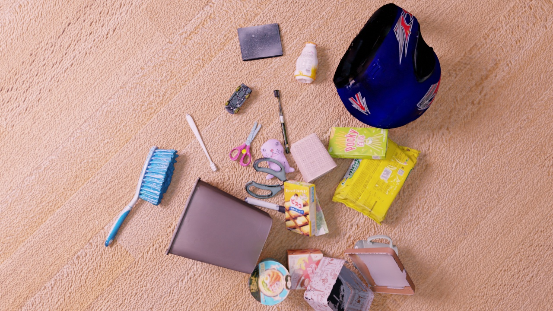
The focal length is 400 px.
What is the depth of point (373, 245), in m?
1.037
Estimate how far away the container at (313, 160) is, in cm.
108.6
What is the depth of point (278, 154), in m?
1.089
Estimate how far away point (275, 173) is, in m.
1.083
